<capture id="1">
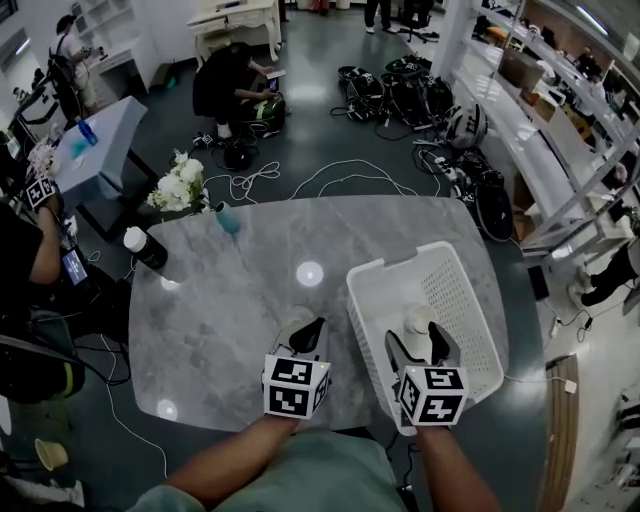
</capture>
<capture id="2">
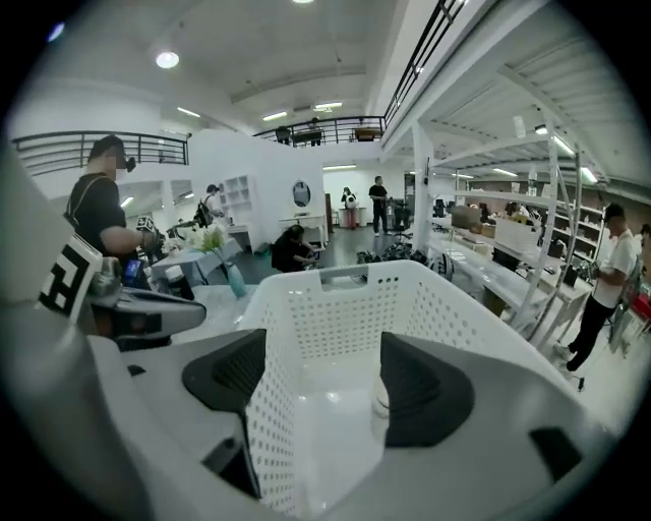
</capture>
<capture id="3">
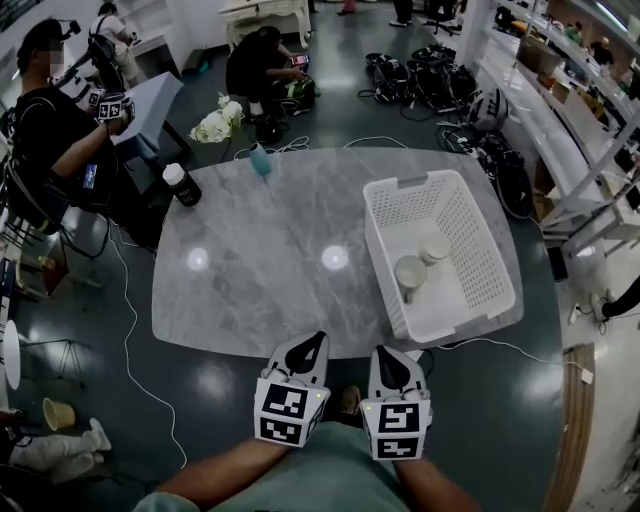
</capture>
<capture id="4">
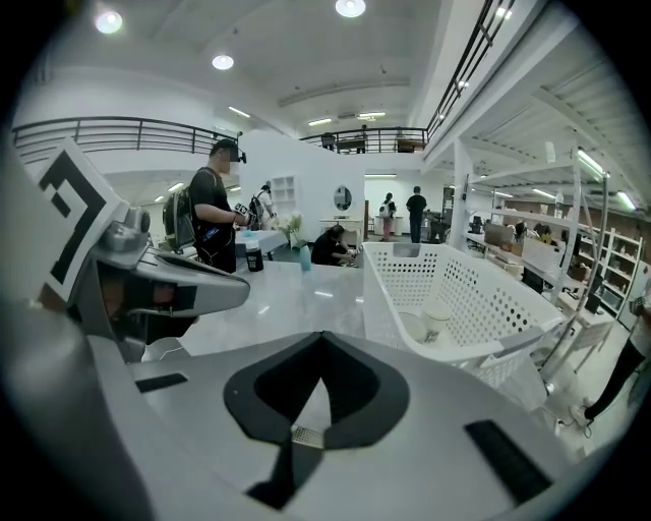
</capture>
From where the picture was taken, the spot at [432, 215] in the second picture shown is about 2.26 metres away.
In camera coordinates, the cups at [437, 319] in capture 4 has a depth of 0.27 metres.
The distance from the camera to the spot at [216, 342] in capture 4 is 0.32 metres.
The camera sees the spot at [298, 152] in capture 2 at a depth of 3.06 metres.
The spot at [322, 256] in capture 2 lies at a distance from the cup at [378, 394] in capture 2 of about 2.90 metres.
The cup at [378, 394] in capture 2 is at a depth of 0.22 metres.
